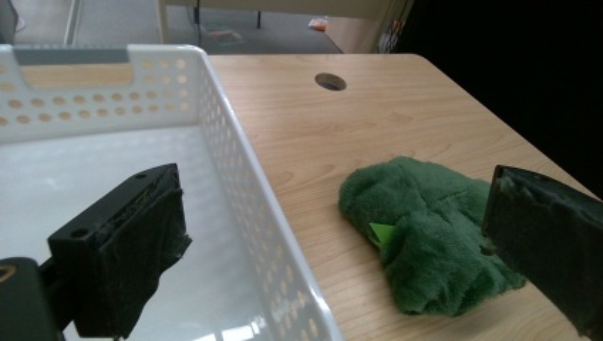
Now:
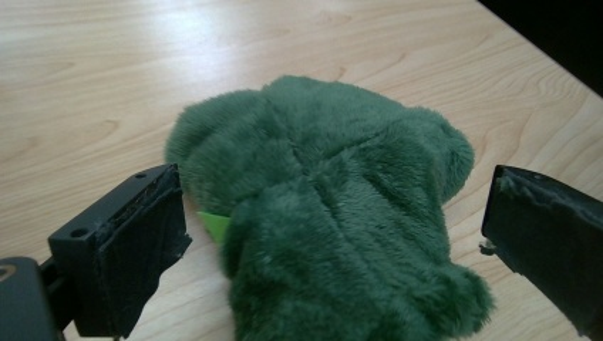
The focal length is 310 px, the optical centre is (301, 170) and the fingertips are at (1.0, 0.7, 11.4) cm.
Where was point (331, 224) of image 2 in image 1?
[452, 228]
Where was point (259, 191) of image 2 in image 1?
[409, 212]
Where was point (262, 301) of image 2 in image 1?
[420, 263]
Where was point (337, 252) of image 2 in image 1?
[458, 240]
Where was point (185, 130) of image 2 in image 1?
[358, 180]
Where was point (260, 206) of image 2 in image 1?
[412, 220]
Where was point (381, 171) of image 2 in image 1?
[468, 208]
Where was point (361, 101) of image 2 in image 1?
[449, 173]
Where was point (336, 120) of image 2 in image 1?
[440, 181]
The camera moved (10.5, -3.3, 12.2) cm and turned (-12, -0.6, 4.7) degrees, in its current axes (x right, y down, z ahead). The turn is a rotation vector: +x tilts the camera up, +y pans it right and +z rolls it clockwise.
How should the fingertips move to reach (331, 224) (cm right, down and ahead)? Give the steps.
Same point in image 1: (452, 228)
Lens distortion: small
Without the rotation = (452, 228) rotated by (12, 0.6, -4.7) degrees = (456, 150)
Shift in x = 456 - 331 = 125 px
Pixels from centre = 456 - 301 = 155 px
Depth = (focal length × move right - pixels from centre × move ahead) / shift = (310 × 10.5 - 155 × 12.2) / 125 = (3255 - 1891) / 125 = 1364 / 125 = 10.9 cm
Right of the camera = (x - centre x) × depth / focal length = (331 - 301) × 10.9 / 310 = 1.1 cm
Down from the camera = (y - centre y) × depth / focal length = (224 - 170) × 10.9 / 310 = 1.9 cm
From the fingertips = (right, down, depth) - fingertips = (1.1, 1.9, 10.9) - (1.0, 0.7, 11.4) = (0.1, 1.2, -0.5) cm
Would the fingertips close on that exact spot? maybe
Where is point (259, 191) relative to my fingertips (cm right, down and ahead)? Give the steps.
Same point in image 1: (409, 212)
Lens distortion: small
Without the rotation = (409, 212) rotated by (12, 0.6, -4.7) degrees = (413, 138)
Shift in x = 413 - 259 = 154 px
Pixels from centre = 413 - 301 = 112 px
Depth = (focal length × move right - pixels from centre × move ahead) / shift = (310 × 10.5 - 112 × 12.2) / 154 = (3255 - 1366.4) / 154 = 1888.6 / 154 = 12.3 cm
Right of the camera = (x - centre x) × depth / focal length = (259 - 301) × 12.3 / 310 = -1.7 cm
Down from the camera = (y - centre y) × depth / focal length = (191 - 170) × 12.3 / 310 = 0.8 cm
From the fingertips = (right, down, depth) - fingertips = (-1.7, 0.8, 12.3) - (1.0, 0.7, 11.4) = (-2.7, 0.1, 0.9) cm
Would the fingertips close on that exact spot? maybe
